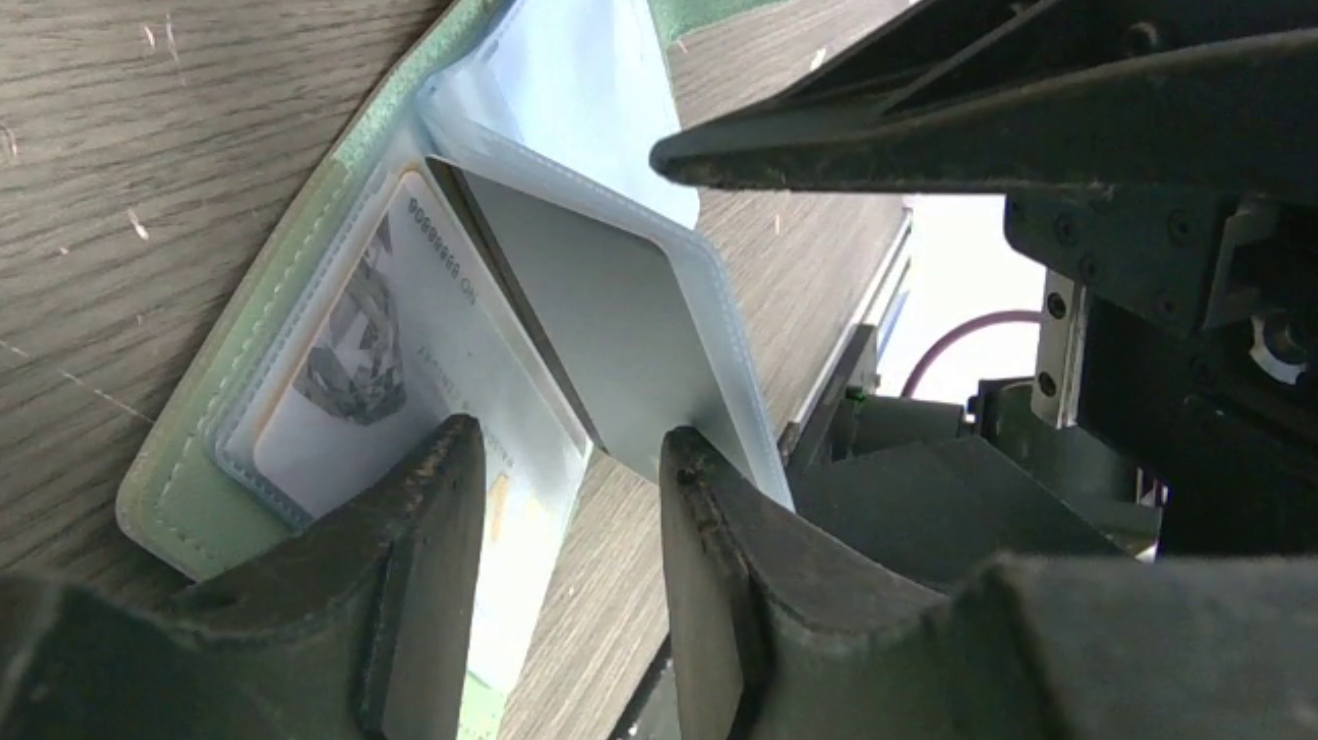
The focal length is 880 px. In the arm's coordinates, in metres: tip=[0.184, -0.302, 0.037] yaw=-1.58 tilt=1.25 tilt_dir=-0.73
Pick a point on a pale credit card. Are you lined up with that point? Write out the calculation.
Pale credit card: pixel (352, 352)
Where the gripper would land if lowered vertically: (443, 427)
Offset right in the image ~ -0.033 m
Offset up in the image ~ 0.017 m
Image right, in the arm's axes = (cos(yaw), sin(yaw)) = (cos(-1.58), sin(-1.58)) = (-0.009, -1.000)
Image up, in the arm's axes = (-sin(yaw), cos(yaw)) = (1.000, -0.009)
Move = offset right * image right + offset up * image up = -0.033 * (-0.009, -1.000) + 0.017 * (1.000, -0.009) = (0.017, 0.033) m
Target = tip + move = (0.184, -0.302) + (0.017, 0.033) = (0.201, -0.269) m
Length of the move = sqrt(0.017**2 + 0.033**2) = 0.037 m
Lined up (within 0.02 m)? 0.037 >= 0.02, so no
